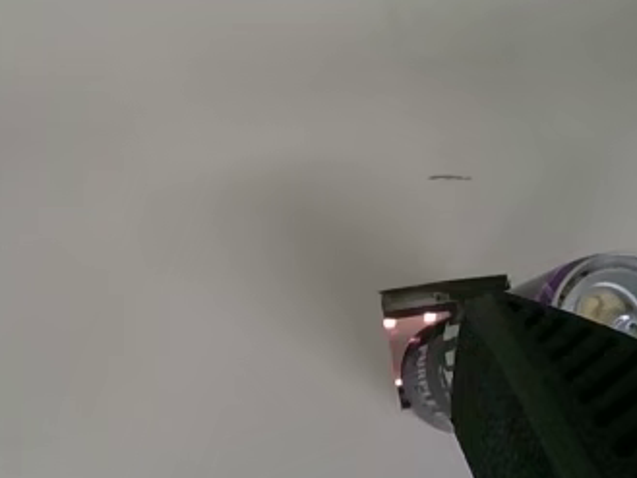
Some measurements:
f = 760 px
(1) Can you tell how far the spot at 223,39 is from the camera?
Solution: ~41.3 cm
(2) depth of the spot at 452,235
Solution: ~41.2 cm
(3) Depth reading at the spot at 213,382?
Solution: ~36.8 cm
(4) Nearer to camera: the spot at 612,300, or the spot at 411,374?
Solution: the spot at 612,300
